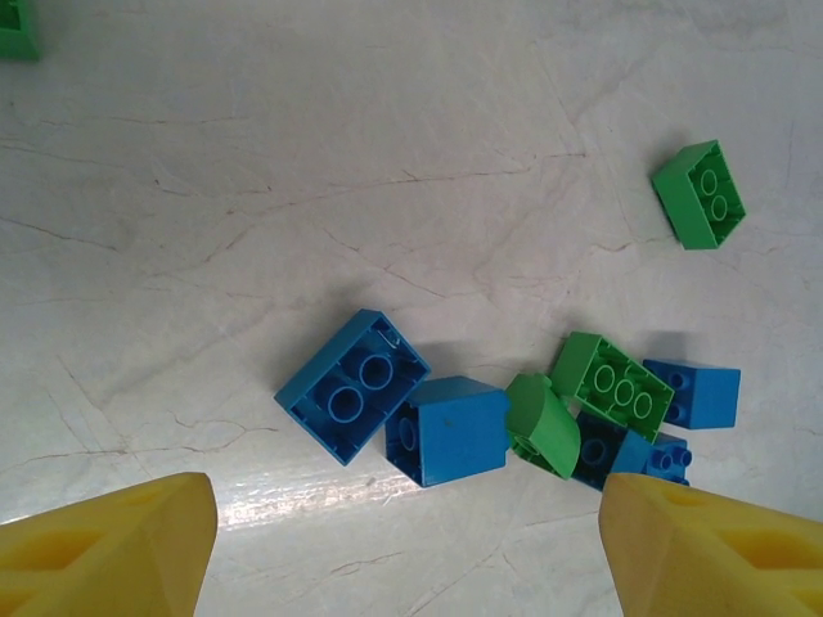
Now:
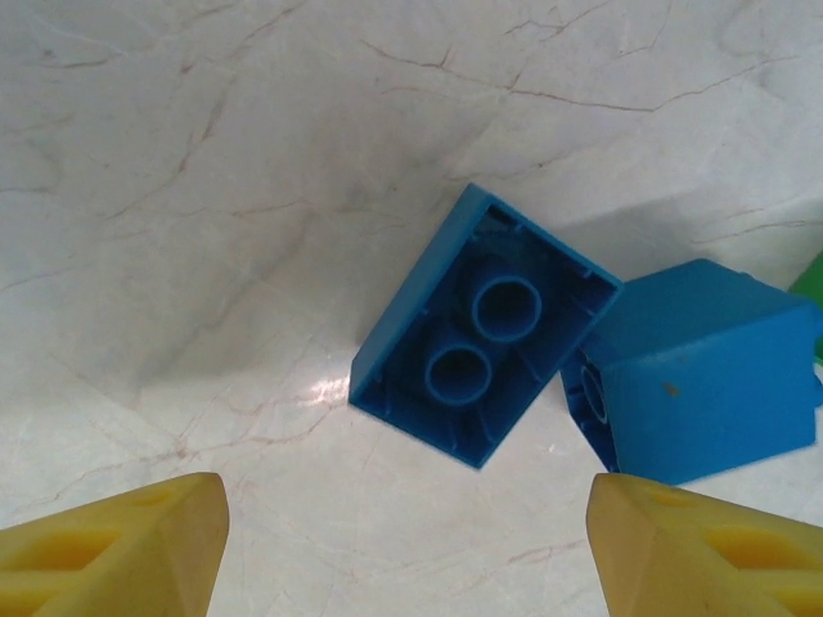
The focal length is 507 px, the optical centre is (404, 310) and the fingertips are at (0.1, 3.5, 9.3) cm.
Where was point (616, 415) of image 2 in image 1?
[423, 433]
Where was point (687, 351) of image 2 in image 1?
[455, 403]
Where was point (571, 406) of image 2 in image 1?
[389, 452]
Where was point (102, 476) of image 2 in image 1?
[44, 463]
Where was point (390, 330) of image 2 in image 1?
[317, 371]
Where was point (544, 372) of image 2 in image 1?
[388, 409]
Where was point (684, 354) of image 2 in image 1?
[454, 404]
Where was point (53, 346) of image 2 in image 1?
[62, 350]
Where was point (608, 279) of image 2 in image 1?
[424, 366]
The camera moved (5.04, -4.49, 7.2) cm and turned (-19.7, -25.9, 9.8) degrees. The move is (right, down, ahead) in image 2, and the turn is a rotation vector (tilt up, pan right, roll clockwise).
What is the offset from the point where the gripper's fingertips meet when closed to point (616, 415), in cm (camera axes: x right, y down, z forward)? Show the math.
In image 1: (423, 433)
Lens distortion: small
Without the rotation = (423, 433) rotated by (19.7, 25.9, -9.8) degrees = (680, 231)
Shift in y = 231 - 415 = -184 px
Pixels from centre = 231 - 310 = -79 px
Depth = (focal length * move down - pixels from centre * move ahead) / shift = (507 * (-4.49) - (-79) * 7.2) / (-184) = (-2276.43 - (-568.8)) / (-184) = -1707.63 / (-184) = 9.3 cm
Right of the camera = (x - centre x) * depth / focal length = (616 - 404) * 9.3 / 507 = 3.9 cm
Down from the camera = (y - centre y) * depth / focal length = (415 - 310) * 9.3 / 507 = 1.9 cm
Offset = (right, down, depth) - fingertips = (3.9, 1.9, 9.3) - (0.1, 3.5, 9.3) = (3.8, -1.6, 0.0) cm
If I closed now, would that point be between the fingertips? maybe
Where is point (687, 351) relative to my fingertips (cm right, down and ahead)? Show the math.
In image 1: (455, 403)
Lens distortion: small
Without the rotation = (455, 403) rotated by (19.7, 25.9, -9.8) degrees = (720, 191)
Shift in y = 191 - 351 = -160 px
Pixels from centre = 191 - 310 = -119 px
Depth = (focal length * move down - pixels from centre * move ahead) / shift = (507 * (-4.49) - (-119) * 7.2) / (-160) = (-2276.43 - (-856.8)) / (-160) = -1419.63 / (-160) = 8.9 cm
Right of the camera = (x - centre x) * depth / focal length = (687 - 404) * 8.9 / 507 = 5.0 cm
Down from the camera = (y - centre y) * depth / focal length = (351 - 310) * 8.9 / 507 = 0.7 cm
Offset = (right, down, depth) - fingertips = (5.0, 0.7, 8.9) - (0.1, 3.5, 9.3) = (4.9, -2.8, -0.4) cm
If I closed now, would that point be between the fingertips? no
